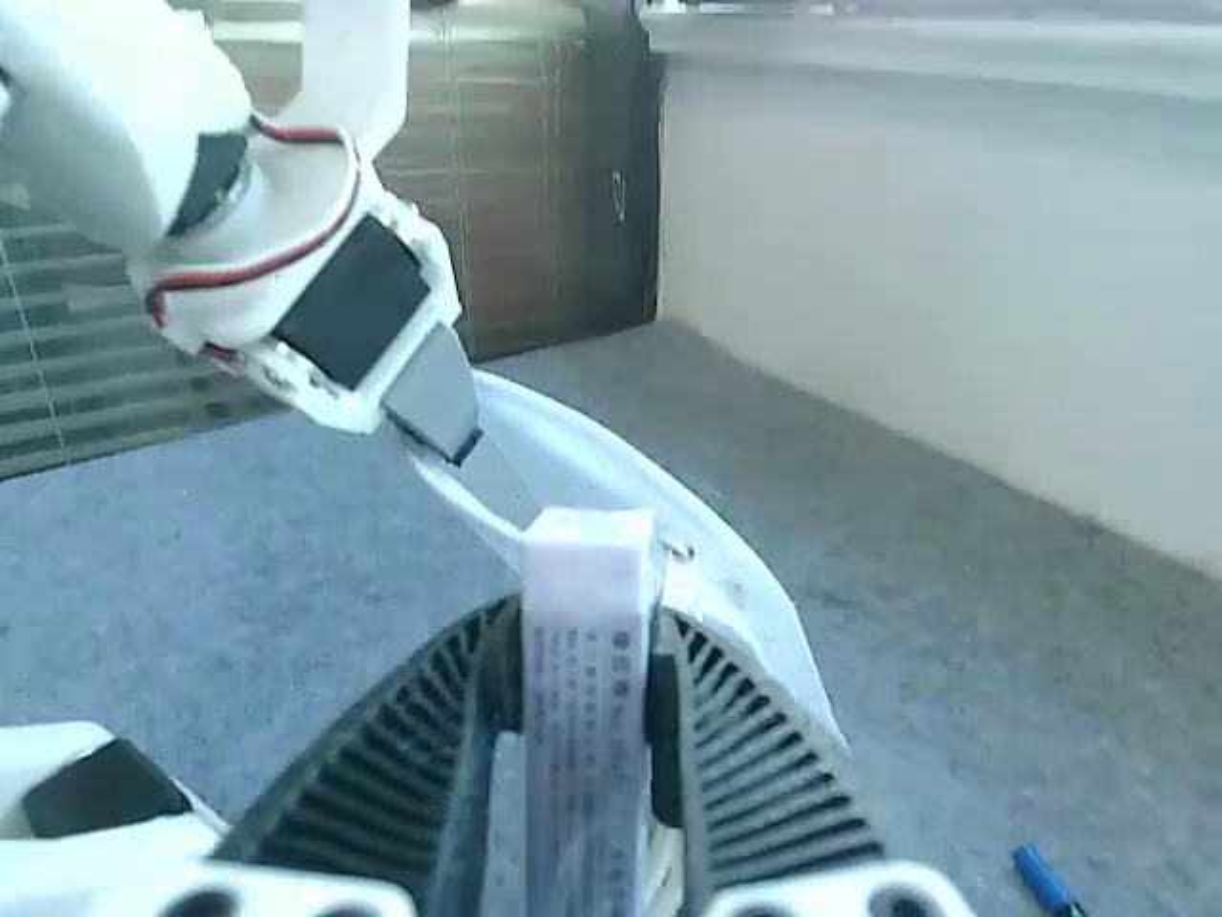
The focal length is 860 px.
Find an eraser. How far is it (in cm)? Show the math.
Position in the image: (587, 698)
Opposite edges: (524, 712), (644, 712)
Size in pixels = 644 - 524 = 120 px
Actual size ~ 1.6 cm
Distance from the camera = focal length * actual size / size in pixels = 860 * 1.6 / 120 = 11.5 cm
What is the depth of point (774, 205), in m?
0.68
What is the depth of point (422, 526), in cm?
51.8
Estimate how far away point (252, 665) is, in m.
0.41
